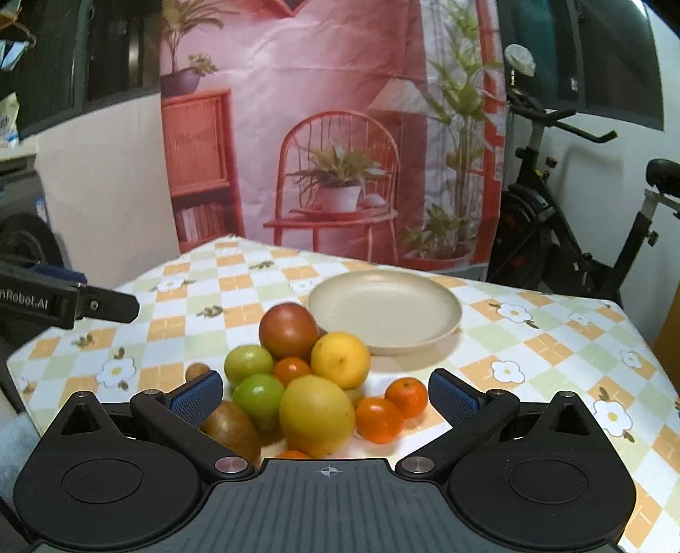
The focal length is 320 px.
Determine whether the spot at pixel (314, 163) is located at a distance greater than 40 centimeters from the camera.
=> Yep.
